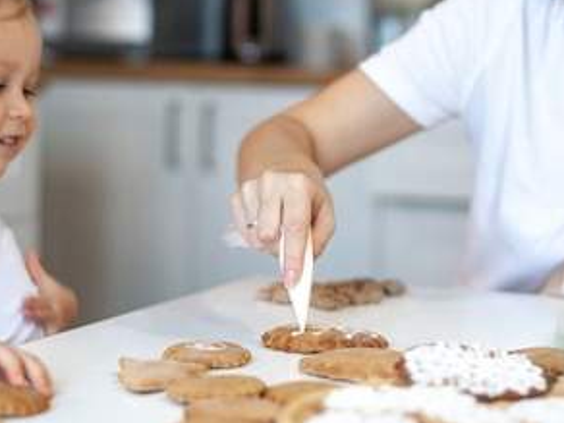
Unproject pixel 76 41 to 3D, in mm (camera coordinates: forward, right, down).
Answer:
(3706, -596, -493)

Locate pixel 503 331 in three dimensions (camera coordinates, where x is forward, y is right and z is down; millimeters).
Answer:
(1305, 227, 123)

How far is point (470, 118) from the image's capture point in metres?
1.83

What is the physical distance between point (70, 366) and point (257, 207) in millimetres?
322

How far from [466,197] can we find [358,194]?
0.28 metres

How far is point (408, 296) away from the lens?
150cm

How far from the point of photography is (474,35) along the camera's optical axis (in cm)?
177

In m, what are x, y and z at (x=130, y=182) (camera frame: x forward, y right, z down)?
(3.49, -0.41, -0.08)

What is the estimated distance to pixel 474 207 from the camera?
183 cm

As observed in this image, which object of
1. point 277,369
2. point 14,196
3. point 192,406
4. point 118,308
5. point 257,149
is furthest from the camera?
point 118,308

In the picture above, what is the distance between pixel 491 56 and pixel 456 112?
112mm

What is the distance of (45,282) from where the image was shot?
5.28 ft

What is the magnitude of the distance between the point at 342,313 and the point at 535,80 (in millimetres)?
573

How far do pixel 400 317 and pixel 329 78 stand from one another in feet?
6.07

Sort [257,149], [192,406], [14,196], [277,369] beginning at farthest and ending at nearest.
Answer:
1. [14,196]
2. [257,149]
3. [277,369]
4. [192,406]

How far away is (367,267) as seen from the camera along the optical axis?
10.5 ft

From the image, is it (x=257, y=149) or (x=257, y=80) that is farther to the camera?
(x=257, y=80)

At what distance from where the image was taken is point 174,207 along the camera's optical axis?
11.3ft

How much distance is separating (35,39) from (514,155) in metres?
0.67

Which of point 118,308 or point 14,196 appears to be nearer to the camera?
point 14,196

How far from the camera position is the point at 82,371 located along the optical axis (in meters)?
1.07

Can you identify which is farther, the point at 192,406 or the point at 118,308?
the point at 118,308

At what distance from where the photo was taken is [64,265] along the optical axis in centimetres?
365
